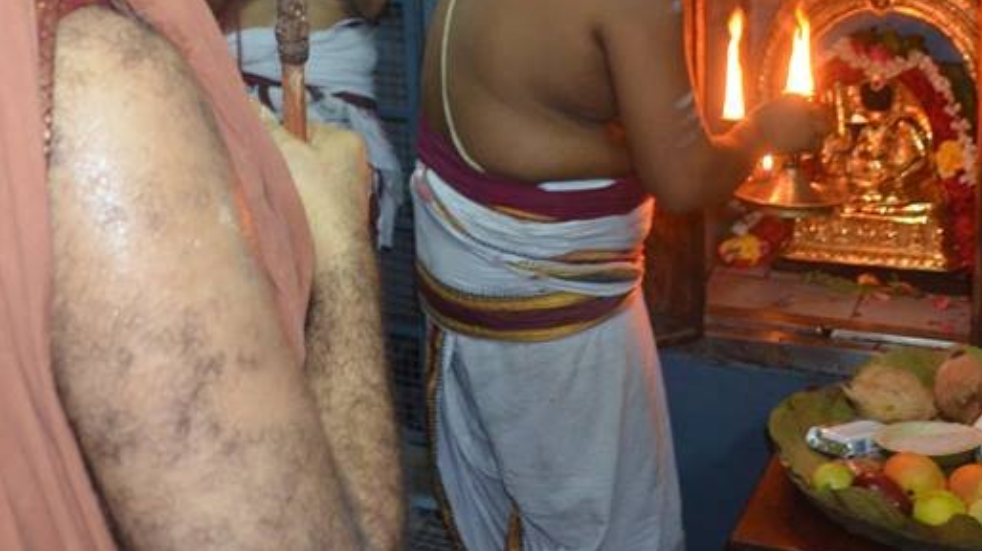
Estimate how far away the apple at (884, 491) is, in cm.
315.8
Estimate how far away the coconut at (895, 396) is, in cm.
354.3
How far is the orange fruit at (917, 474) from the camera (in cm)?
319.1
